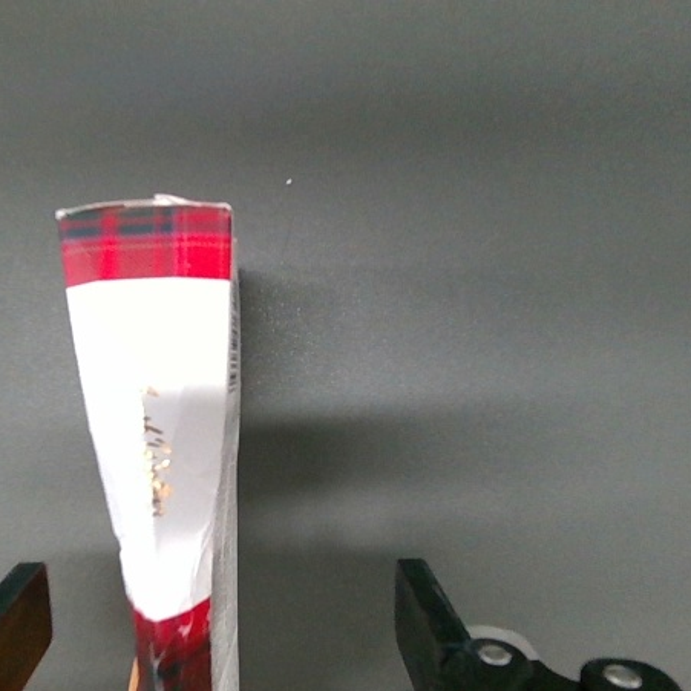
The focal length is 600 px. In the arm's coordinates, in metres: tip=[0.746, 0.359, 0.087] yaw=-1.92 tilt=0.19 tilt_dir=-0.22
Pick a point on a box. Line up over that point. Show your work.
Box: at (163, 461)
Where the gripper would land: (217, 566)
Gap right in the picture ≈ -0.010 m
Gap up in the picture ≈ 0.031 m
Picture right, in the arm's axes = (cos(yaw), sin(yaw)) = (cos(-1.92), sin(-1.92)) = (-0.342, -0.940)
Picture up, in the arm's axes = (-sin(yaw), cos(yaw)) = (0.940, -0.342)
Move = gap right × picture right + gap up × picture up = -0.010 × (-0.342, -0.940) + 0.031 × (0.940, -0.342) = (0.033, -0.001) m
Target = tip + move = (0.746, 0.359) + (0.033, -0.001) = (0.779, 0.358) m
Distance to move = √(0.033² + (-0.001)²) = 0.033 m
Lined up before the move (within 0.02 m)? 0.033 ≥ 0.02, so no
